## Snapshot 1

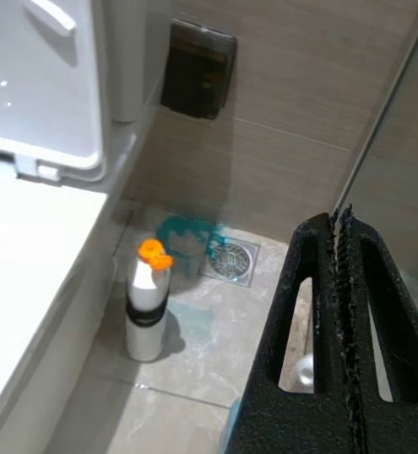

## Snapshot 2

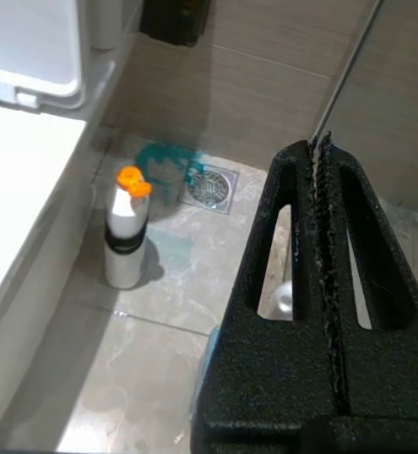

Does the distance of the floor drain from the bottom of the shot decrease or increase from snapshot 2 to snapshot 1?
Decrease
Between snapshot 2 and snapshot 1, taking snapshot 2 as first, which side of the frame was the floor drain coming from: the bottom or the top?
The top
